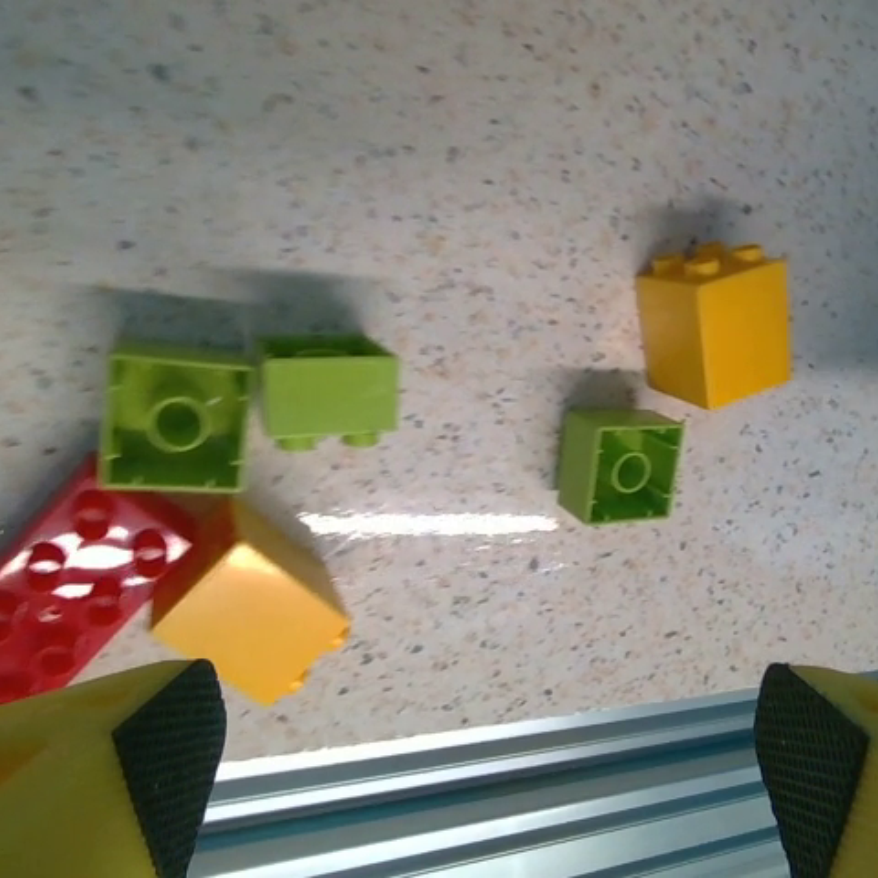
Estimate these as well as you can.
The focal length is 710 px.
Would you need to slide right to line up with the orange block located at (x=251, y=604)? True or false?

False

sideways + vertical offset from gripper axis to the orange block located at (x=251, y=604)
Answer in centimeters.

5.8 to the left; 4.2 down

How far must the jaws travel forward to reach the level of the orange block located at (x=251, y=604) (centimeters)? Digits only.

6.8

